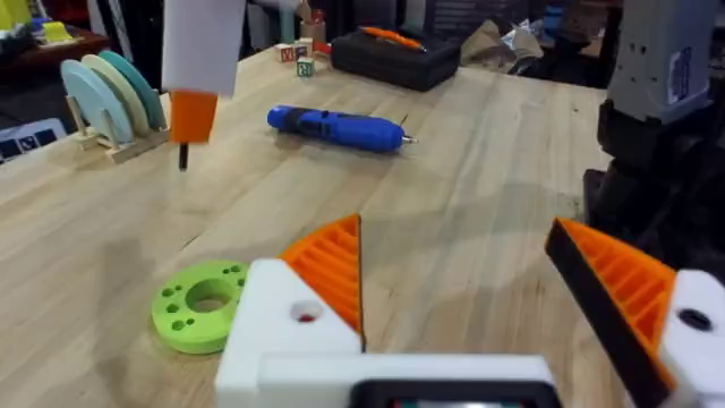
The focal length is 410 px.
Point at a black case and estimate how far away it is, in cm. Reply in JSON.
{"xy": [397, 57], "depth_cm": 79.6}
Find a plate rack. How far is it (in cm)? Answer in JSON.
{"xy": [120, 151], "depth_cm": 54.2}
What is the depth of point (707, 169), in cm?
35.1
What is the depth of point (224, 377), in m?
0.12
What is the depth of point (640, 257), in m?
0.17
